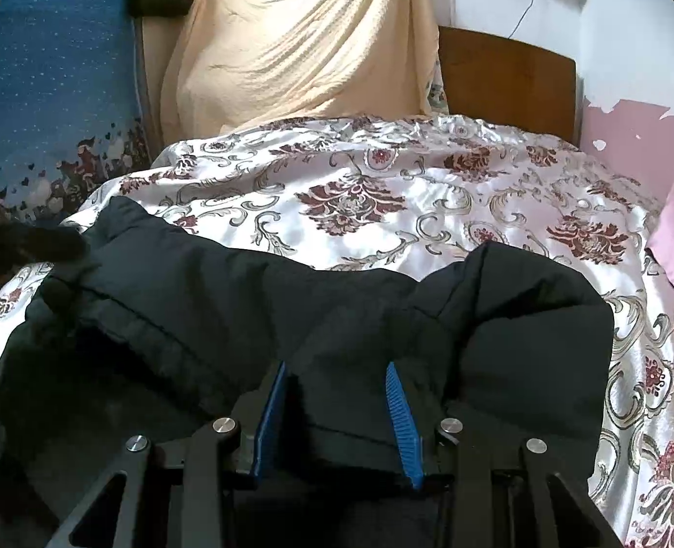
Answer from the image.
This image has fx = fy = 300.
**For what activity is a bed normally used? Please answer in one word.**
Sleeping

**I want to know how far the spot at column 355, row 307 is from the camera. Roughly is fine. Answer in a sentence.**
I'd estimate 146 millimetres.

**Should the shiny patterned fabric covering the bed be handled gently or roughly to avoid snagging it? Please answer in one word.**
Gently

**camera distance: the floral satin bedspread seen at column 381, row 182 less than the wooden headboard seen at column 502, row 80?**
Yes

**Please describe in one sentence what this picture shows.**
The picture shows two gripper jaws with blue pads in front of a black padded item resembling a jacket, which lies on a bed covered with a shiny floral bedspread, with a draped cream cloth and a brown wooden headboard behind it.

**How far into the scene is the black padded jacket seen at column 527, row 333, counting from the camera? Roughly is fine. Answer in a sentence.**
Its depth is about 135 millimetres.

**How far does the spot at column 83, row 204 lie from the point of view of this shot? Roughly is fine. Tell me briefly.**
Maybe 447 millimetres.

